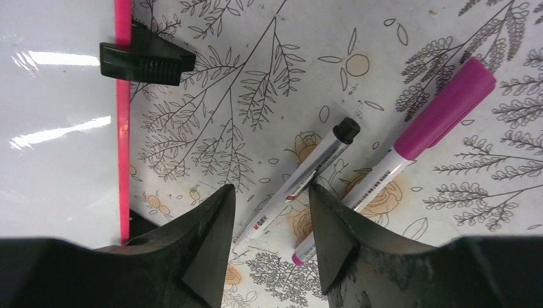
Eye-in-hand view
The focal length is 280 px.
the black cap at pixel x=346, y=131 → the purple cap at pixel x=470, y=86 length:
1.8 in
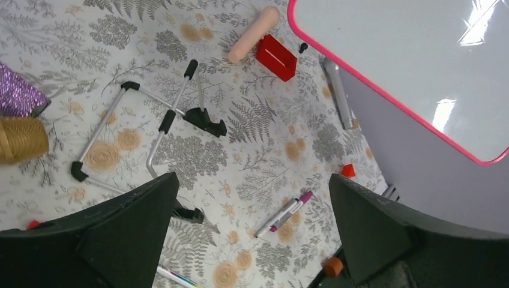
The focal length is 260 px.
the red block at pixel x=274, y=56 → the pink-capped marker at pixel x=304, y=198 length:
13.7 in
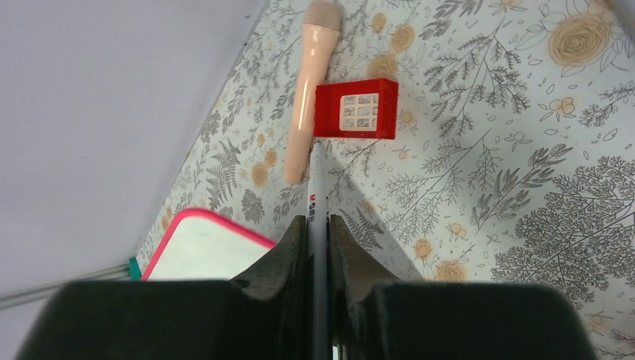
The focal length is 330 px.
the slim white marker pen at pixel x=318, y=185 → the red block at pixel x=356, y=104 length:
10.8 in
